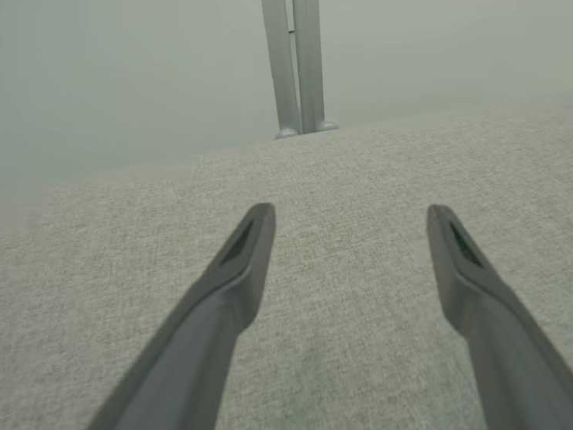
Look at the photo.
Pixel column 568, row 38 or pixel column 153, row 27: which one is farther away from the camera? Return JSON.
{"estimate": "pixel column 568, row 38"}
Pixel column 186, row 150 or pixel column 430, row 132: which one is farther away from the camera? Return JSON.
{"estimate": "pixel column 186, row 150"}
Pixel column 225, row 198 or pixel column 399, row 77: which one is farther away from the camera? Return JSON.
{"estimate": "pixel column 399, row 77"}
